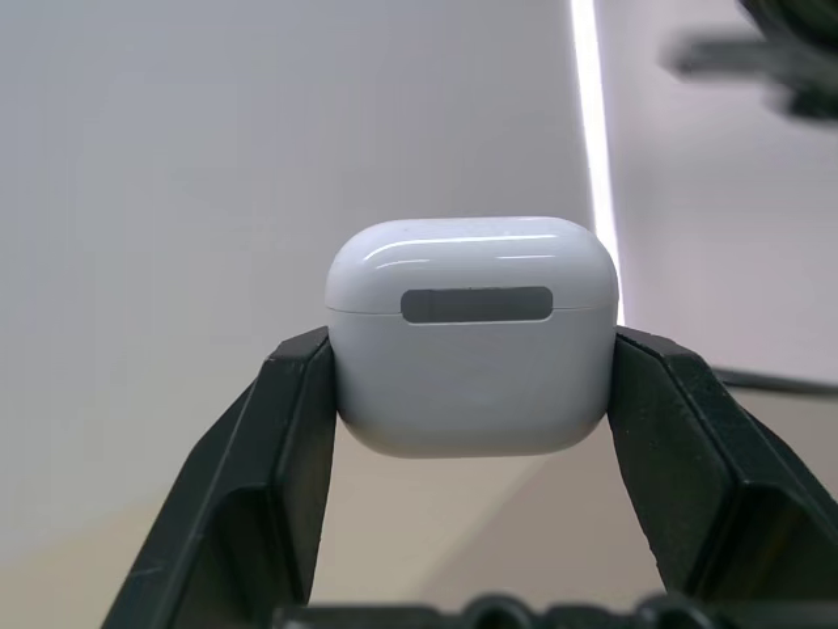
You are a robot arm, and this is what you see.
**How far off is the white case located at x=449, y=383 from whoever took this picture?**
around 9 cm

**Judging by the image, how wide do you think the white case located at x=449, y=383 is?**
around 5 cm

